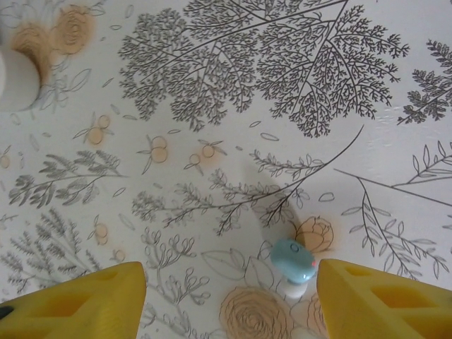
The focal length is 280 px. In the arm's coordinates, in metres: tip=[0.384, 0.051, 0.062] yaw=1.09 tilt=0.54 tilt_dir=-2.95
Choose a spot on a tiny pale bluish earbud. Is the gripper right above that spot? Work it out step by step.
Tiny pale bluish earbud: pixel (295, 263)
Where the gripper would land: (264, 236)
Error right in the image ≈ 0.017 m
Error up in the image ≈ -0.007 m
Image right, in the arm's axes = (cos(yaw), sin(yaw)) = (cos(1.09), sin(1.09)) = (0.462, 0.887)
Image up, in the arm's axes = (-sin(yaw), cos(yaw)) = (-0.887, 0.462)
Move = error right · image right + error up · image up = 0.017 · (0.462, 0.887) + (-0.007) · (-0.887, 0.462) = (0.014, 0.012) m
New position = tip + move = (0.384, 0.051) + (0.014, 0.012) = (0.398, 0.063) m
Distance to move = √(0.014² + 0.012²) = 0.018 m
Lined up (within 0.02 m)? 0.018 < 0.02, so yes
